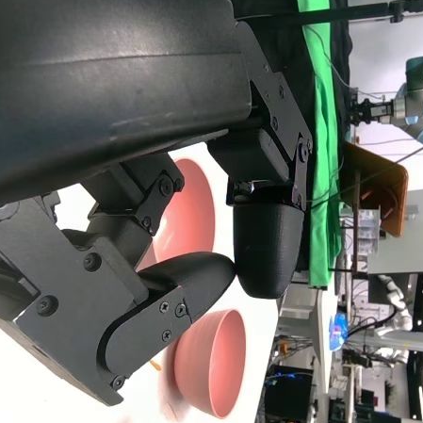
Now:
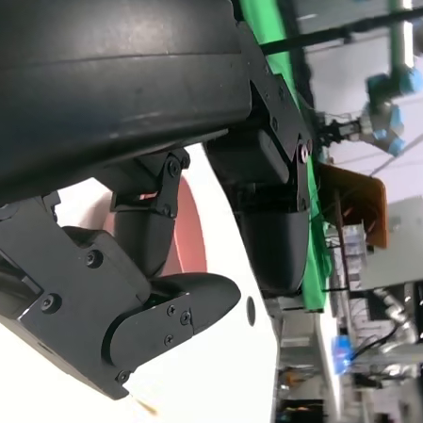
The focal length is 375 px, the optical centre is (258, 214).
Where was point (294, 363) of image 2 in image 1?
[290, 333]
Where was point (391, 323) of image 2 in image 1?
[390, 307]
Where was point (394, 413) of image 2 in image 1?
[379, 391]
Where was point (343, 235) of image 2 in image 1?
[358, 218]
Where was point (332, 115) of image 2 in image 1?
[365, 93]
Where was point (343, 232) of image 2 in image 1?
[358, 215]
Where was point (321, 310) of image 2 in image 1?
[325, 287]
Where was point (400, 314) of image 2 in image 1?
[401, 300]
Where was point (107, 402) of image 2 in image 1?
hidden
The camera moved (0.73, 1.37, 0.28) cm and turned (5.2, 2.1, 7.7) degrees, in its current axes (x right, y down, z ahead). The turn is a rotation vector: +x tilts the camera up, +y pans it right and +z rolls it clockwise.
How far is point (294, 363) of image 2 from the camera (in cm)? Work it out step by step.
Match in image 1: (290, 333)
Lens distortion: small
Corrected for the turn = (290, 333) rotated by (-5.2, -2.1, -7.7) degrees = (295, 366)
Parallax in y = 366 - 363 = 3 px, too small to triangulate
Estimated depth ~ 150.4 cm
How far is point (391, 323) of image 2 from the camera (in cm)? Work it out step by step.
Match in image 1: (390, 307)
Lens distortion: small
Corrected for the turn = (390, 307) rotated by (-5.2, -2.1, -7.7) degrees = (391, 324)
Parallax in y = 324 - 323 = 1 px, too small to triangulate
Estimated depth ~ 311.5 cm
